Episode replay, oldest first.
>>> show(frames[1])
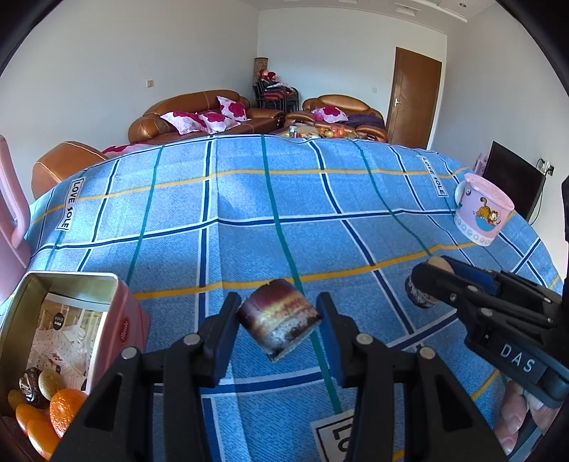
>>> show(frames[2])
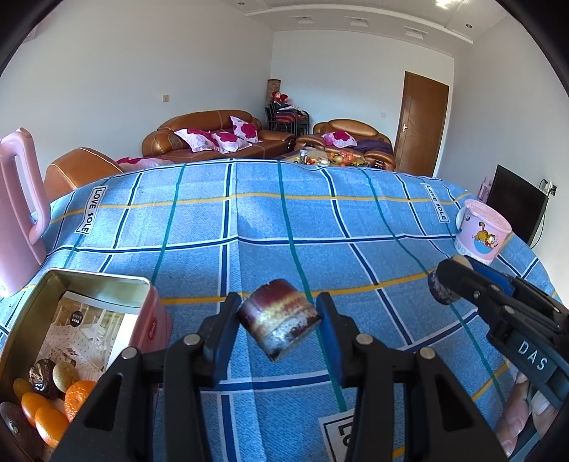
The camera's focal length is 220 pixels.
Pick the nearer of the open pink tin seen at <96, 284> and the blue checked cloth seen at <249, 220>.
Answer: The open pink tin, by the look of it.
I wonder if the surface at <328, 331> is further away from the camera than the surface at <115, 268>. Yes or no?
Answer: No.
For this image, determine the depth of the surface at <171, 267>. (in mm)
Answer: 212 mm.
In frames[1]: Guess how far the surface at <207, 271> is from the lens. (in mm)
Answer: Looks like 175 mm.
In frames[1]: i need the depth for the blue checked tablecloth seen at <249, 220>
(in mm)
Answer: I'd estimate 226 mm.
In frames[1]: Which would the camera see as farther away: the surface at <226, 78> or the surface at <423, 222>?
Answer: The surface at <226, 78> is deeper.
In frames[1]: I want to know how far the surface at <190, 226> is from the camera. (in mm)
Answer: 216 mm from the camera.
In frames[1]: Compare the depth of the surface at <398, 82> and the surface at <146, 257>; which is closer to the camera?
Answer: The surface at <146, 257> is nearer.
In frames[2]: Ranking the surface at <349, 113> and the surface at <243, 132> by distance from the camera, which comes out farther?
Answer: The surface at <349, 113> is deeper.
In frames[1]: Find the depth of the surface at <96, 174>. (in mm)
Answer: Roughly 238 mm.
